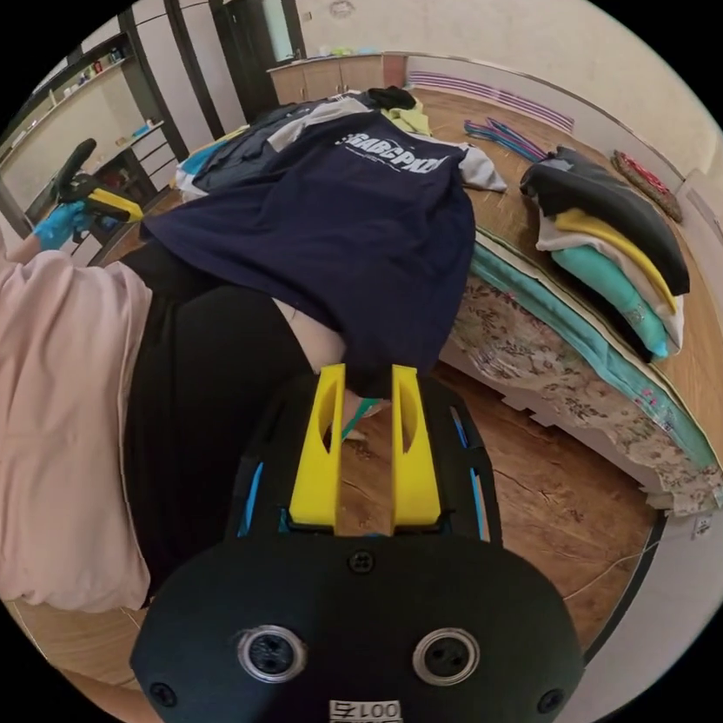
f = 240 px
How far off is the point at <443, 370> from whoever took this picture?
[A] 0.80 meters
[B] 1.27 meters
[A] 0.80 meters
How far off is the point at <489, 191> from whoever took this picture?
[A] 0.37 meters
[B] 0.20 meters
[A] 0.37 meters
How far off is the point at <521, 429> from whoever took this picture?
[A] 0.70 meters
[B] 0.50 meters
[A] 0.70 meters
